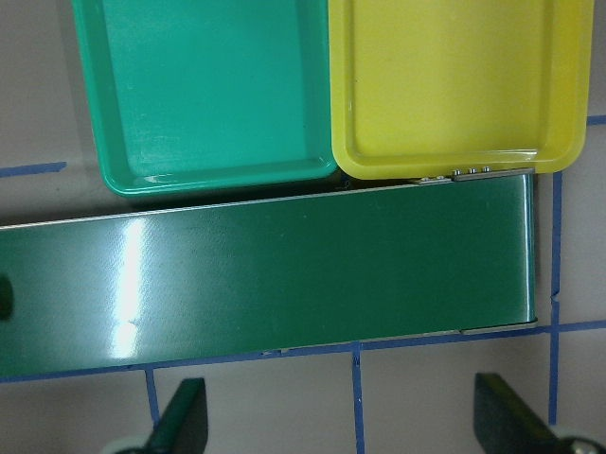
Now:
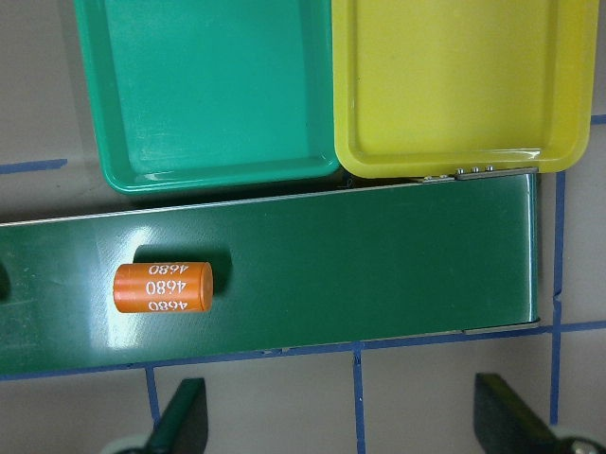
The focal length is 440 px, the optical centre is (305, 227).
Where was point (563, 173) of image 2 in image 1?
[560, 173]
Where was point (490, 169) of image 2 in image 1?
[487, 170]
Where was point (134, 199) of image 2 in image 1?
[134, 201]
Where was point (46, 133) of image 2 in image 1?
[46, 137]
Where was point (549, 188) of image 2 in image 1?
[546, 189]
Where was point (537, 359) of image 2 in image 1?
[535, 359]
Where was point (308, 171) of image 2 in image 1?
[305, 173]
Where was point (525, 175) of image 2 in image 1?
[522, 176]
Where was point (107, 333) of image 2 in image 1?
[106, 334]
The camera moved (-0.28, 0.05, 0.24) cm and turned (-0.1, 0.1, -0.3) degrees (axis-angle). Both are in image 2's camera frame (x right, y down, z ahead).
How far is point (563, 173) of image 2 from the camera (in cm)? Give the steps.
In image 1: (560, 173)
Lens distortion: small
Without the rotation = (560, 173) rotated by (0.1, -0.1, 0.3) degrees = (559, 174)
Shift in x = 559 - 563 = -4 px, too small to triangulate
Estimated depth ≈ 48.7 cm
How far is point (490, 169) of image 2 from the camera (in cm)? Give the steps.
In image 1: (487, 170)
Lens distortion: small
Without the rotation = (487, 170) rotated by (0.1, -0.1, 0.3) degrees = (486, 170)
Shift in x = 486 - 490 = -4 px, too small to triangulate
Estimated depth ≈ 42.2 cm
